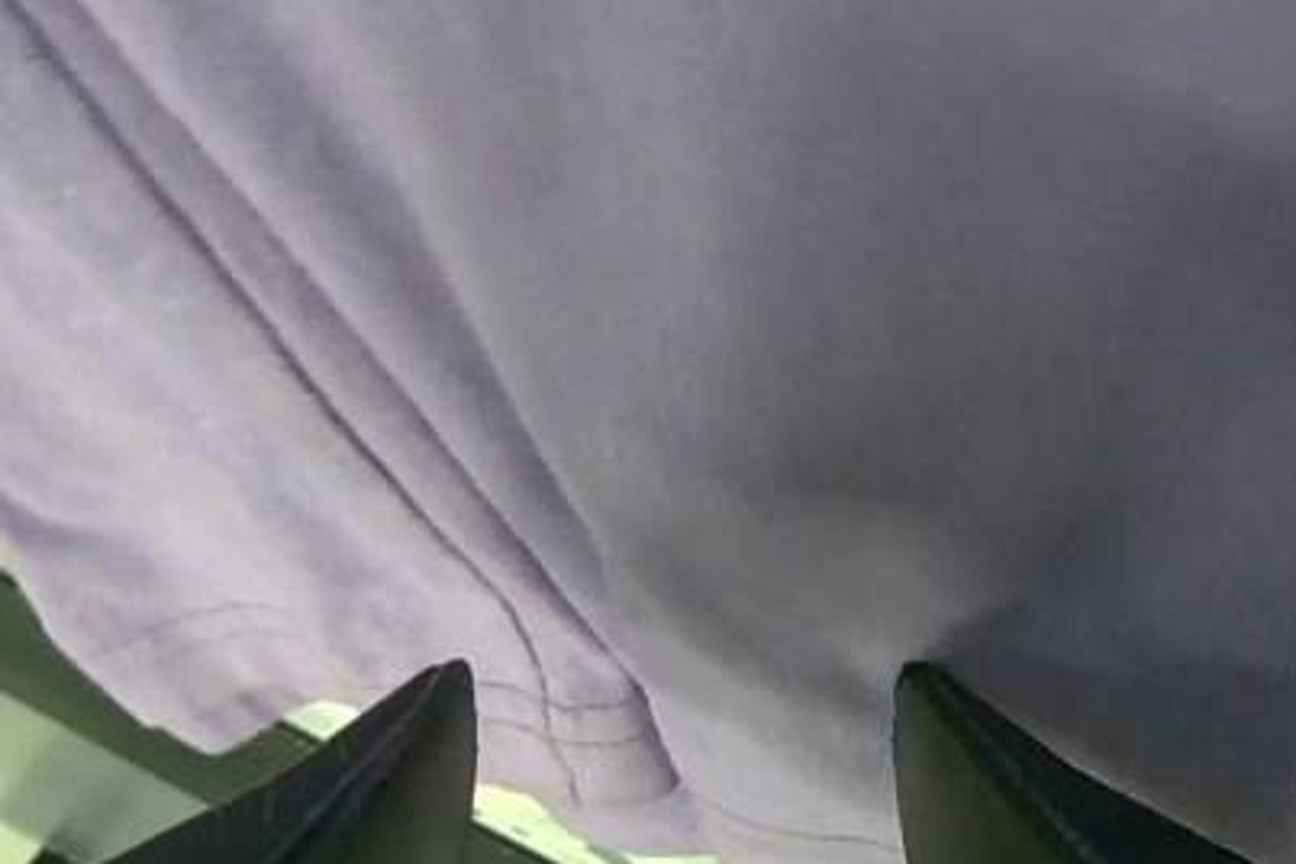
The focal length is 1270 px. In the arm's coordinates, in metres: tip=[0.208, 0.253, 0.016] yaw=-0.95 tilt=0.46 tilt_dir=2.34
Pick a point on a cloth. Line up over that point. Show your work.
Cloth: at (681, 233)
Spot straight below the gripper: (707, 641)
Offset right in the picture ~ -0.005 m
Offset up in the picture ~ 0.059 m
Picture right, in the arm's axes = (cos(yaw), sin(yaw)) = (cos(-0.95), sin(-0.95)) = (0.582, -0.813)
Picture up, in the arm's axes = (-sin(yaw), cos(yaw)) = (0.813, 0.582)
Move = offset right * picture right + offset up * picture up = -0.005 * (0.582, -0.813) + 0.059 * (0.813, 0.582) = (0.045, 0.038) m
Target = tip + move = (0.208, 0.253) + (0.045, 0.038) = (0.253, 0.291) m
Distance to move = sqrt(0.045**2 + 0.038**2) = 0.059 m
Lined up before moving (within 0.02 m)? 0.059 >= 0.02, so no
